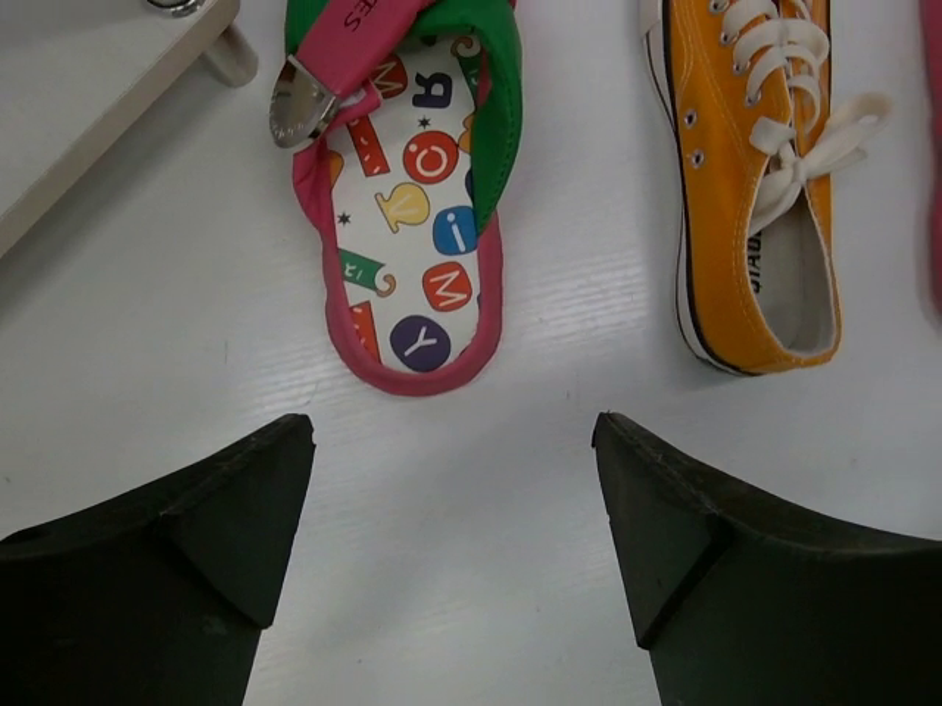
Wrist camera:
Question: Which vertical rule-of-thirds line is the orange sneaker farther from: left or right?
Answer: Left

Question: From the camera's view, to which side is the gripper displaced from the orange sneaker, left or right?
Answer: Left

